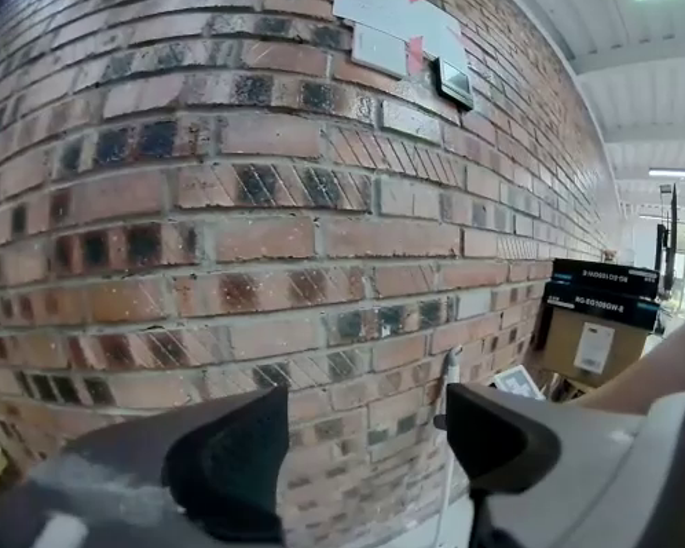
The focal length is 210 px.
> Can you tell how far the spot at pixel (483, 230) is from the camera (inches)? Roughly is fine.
That's 14 in.
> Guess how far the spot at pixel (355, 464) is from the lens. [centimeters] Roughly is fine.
Maybe 32 cm.
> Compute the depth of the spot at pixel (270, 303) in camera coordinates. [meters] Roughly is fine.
The camera is 0.24 m from the spot at pixel (270, 303).
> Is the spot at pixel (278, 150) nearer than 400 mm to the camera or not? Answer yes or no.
yes
